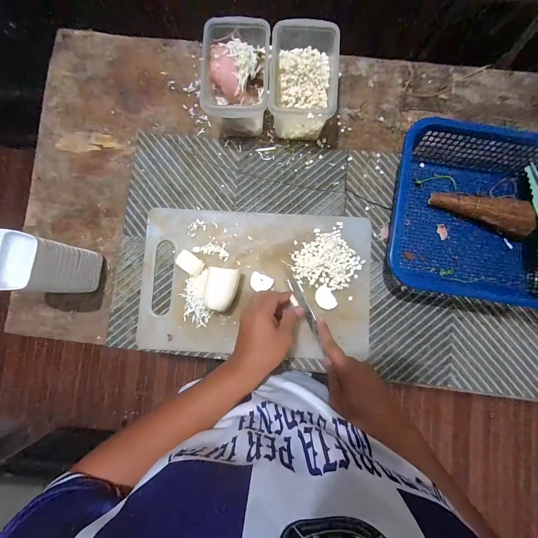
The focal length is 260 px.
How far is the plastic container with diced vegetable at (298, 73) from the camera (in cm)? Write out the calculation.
Endpoints: (307, 19), (301, 140)
Actual span ≈ 20.7 cm
Span in the image = √((307 - 301)² + (140 - 19)²) = 121 px
Distance = focal length · actual span / span in the image = 260 · 20.7 / 121 = 44.5 cm
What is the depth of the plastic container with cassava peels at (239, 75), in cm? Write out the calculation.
Endpoints: (237, 16), (231, 135)
Actual span ≈ 20.5 cm
Span in the image = √((237 - 231)² + (135 - 16)²) = 119 px
Distance = focal length · actual span / span in the image = 260 · 20.5 / 119 = 44.8 cm
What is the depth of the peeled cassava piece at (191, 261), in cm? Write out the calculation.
Endpoints: (178, 254), (201, 272)
Actual span ≈ 5.1 cm
Span in the image = √((201 - 178)² + (272 - 254)²) = 29 px
Distance = focal length · actual span / span in the image = 260 · 5.1 / 29 = 45.7 cm
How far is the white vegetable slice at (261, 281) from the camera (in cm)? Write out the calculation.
Endpoints: (249, 282), (274, 282)
Actual span ≈ 4.2 cm
Span in the image = 274 - 249 = 25 px
Distance = focal length · actual span / span in the image = 260 · 4.2 / 25 = 43.7 cm
